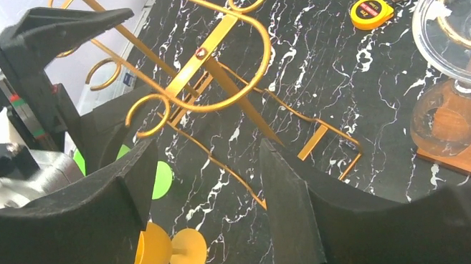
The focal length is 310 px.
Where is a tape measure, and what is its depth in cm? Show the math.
Pixel: (370, 10)
Opposite edges: (353, 24), (384, 2)
Span in pixels = √((384 - 353)² + (24 - 2)²) = 38 px
True span ≈ 6.0 cm
Depth = focal length · true span / span in pixels = 310 · 6.0 / 38 = 48.9 cm
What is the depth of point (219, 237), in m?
0.51
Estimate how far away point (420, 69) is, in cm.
46.3
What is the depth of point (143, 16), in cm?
90.1
